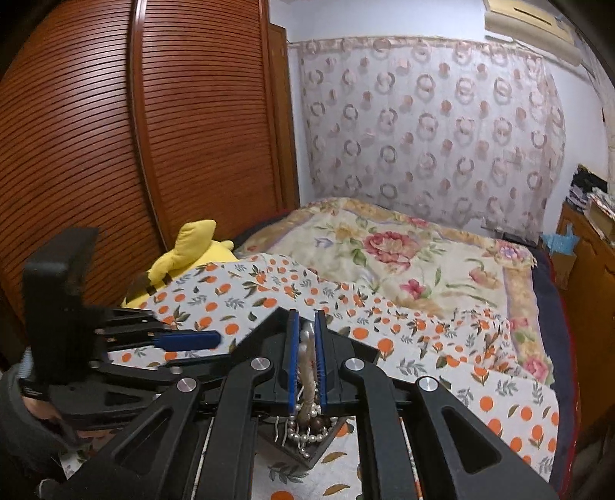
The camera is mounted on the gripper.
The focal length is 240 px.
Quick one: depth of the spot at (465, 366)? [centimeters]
Roughly 22.7 centimeters.
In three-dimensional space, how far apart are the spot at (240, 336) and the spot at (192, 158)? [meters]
Roughly 0.791 meters.
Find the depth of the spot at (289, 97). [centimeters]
Roughly 176.8 centimeters.
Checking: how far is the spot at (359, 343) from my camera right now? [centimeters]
Roughly 22.3 centimeters.
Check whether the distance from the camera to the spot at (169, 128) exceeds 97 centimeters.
No.
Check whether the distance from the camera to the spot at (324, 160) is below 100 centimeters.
No.
